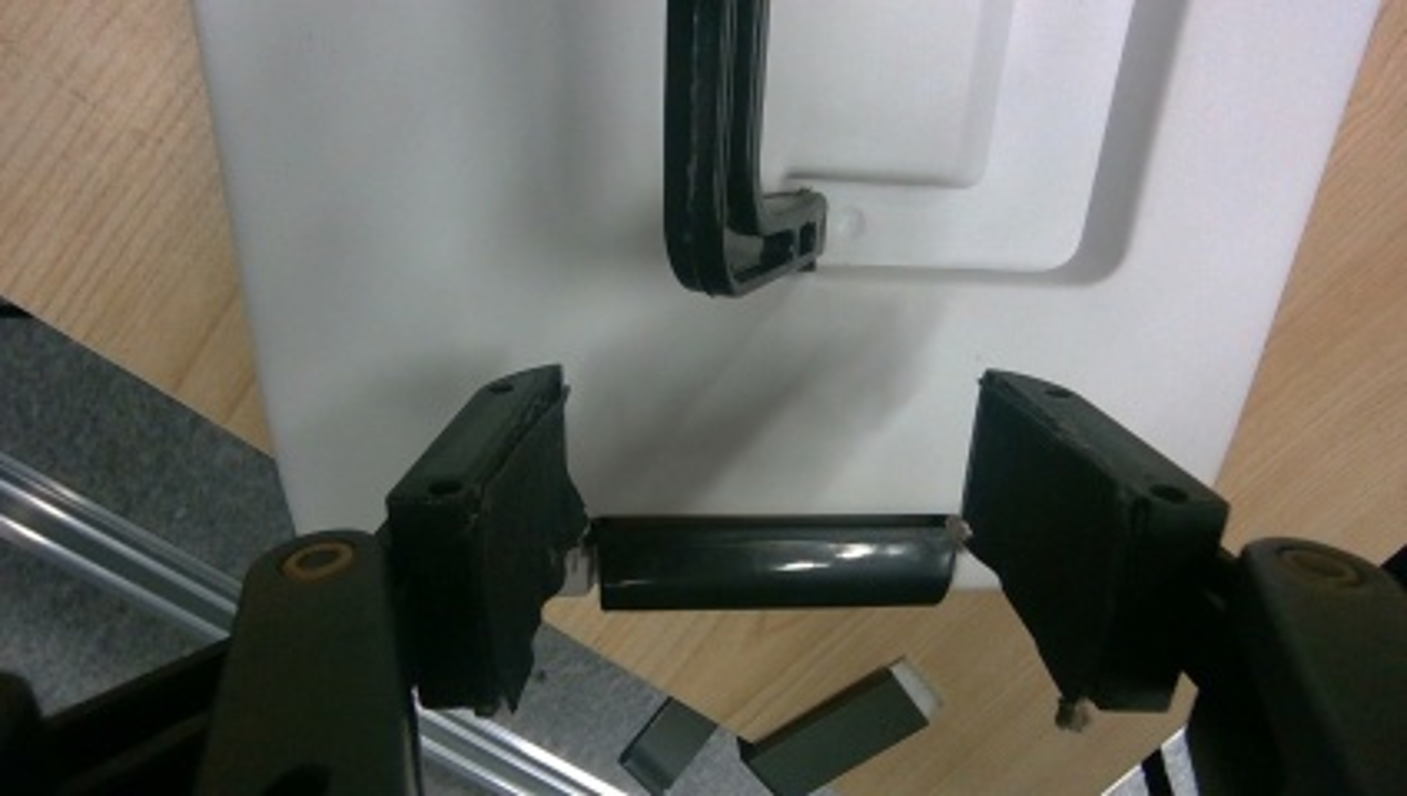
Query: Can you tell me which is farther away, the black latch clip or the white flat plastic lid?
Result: That's the black latch clip.
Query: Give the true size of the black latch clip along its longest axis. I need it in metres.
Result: About 0.066 meters.
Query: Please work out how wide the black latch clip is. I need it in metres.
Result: 0.018 meters, roughly.
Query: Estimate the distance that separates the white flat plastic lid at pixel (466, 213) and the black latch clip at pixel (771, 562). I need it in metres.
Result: approx 0.080 meters
